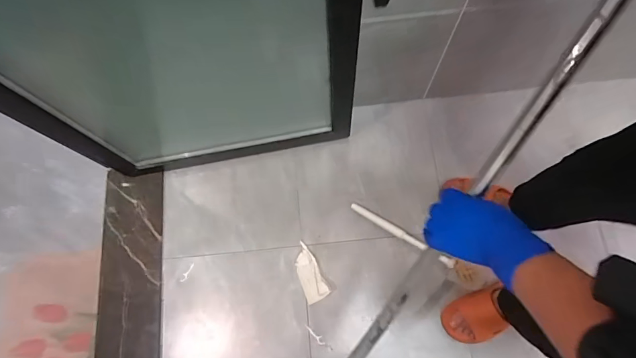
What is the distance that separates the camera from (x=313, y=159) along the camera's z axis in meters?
1.080

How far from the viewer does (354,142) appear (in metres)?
1.097

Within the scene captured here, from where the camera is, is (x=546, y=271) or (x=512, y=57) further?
(x=512, y=57)

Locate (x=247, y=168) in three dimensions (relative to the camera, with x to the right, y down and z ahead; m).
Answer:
(-0.199, -0.030, 1.062)

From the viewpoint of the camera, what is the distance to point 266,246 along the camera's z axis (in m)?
1.028

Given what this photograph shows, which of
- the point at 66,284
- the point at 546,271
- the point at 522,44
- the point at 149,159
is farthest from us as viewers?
the point at 66,284

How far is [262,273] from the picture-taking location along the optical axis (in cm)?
101.6

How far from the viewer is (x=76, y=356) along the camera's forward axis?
107.7 centimetres

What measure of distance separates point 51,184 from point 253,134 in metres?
0.729

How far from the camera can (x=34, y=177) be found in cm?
123.8

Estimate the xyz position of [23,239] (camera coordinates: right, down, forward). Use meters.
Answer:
(-0.921, 0.190, 1.169)

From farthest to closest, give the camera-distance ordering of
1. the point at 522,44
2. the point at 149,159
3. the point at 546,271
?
the point at 149,159 → the point at 522,44 → the point at 546,271

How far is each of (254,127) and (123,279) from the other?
0.542 m

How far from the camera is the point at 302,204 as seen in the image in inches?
41.42

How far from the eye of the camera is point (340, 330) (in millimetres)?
955

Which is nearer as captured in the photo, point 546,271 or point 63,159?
point 546,271

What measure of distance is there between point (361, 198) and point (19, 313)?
1077 millimetres

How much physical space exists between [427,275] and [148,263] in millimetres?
743

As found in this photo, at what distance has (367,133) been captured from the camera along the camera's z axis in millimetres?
1104

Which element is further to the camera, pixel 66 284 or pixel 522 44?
pixel 66 284

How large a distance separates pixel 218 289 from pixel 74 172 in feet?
2.049

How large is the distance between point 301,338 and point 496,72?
87.6 cm

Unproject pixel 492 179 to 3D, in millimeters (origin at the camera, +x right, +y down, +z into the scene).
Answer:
(204, 0, 437)
